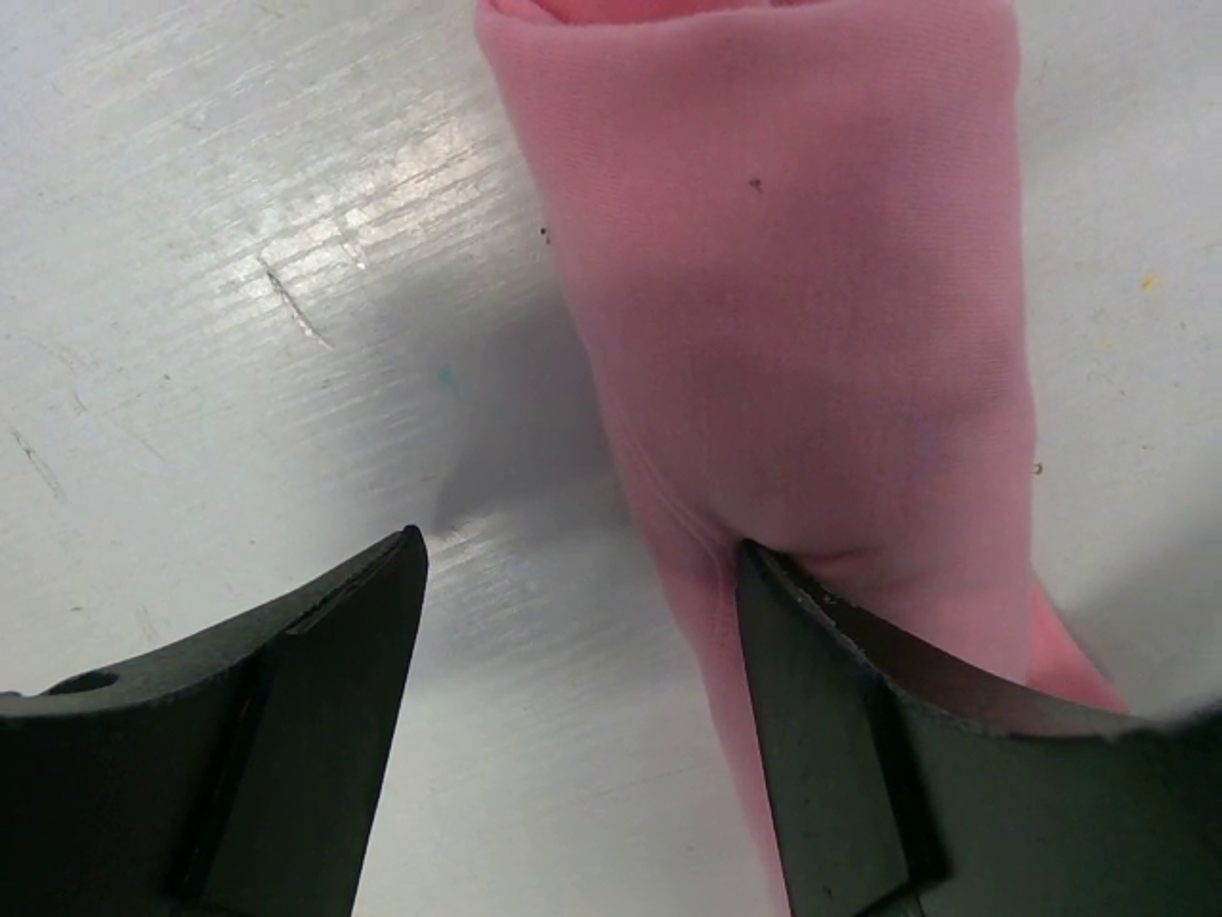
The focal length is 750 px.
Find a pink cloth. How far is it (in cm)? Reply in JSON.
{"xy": [778, 182], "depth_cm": 13.4}
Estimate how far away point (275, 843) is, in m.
0.086
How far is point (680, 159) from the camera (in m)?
0.133
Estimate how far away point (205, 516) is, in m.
0.157
